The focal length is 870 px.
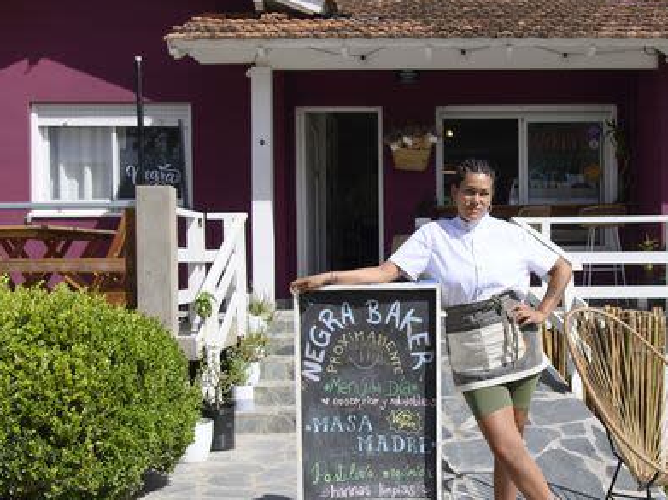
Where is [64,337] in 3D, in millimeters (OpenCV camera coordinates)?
(-1457, 479, 4936)

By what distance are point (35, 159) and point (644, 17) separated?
6980mm

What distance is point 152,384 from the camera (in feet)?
16.9

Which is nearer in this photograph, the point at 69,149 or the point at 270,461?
the point at 270,461

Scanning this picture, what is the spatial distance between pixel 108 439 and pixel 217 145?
5.86 meters

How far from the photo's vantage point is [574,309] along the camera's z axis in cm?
471

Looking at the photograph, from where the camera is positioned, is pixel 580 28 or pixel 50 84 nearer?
pixel 580 28

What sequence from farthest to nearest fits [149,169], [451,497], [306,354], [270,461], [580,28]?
1. [149,169]
2. [580,28]
3. [270,461]
4. [451,497]
5. [306,354]

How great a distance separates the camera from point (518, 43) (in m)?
8.74

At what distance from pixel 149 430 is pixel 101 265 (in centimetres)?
172

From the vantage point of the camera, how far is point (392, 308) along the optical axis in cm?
427

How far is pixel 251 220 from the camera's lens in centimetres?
940

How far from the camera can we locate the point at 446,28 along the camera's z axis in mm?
8805

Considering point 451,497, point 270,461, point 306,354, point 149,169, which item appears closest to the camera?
point 306,354

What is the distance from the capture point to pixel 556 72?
10386mm

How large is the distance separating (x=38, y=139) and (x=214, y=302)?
4339 mm

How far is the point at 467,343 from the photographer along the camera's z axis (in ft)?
12.6

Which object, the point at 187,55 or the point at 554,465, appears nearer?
the point at 554,465

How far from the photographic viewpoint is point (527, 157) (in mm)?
10619

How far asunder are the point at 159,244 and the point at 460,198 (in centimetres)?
291

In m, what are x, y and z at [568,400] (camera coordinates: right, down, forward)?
(1.90, 1.22, 6.90)

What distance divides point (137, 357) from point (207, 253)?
261 cm

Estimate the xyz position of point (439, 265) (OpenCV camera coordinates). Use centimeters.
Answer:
(49, 7, 399)
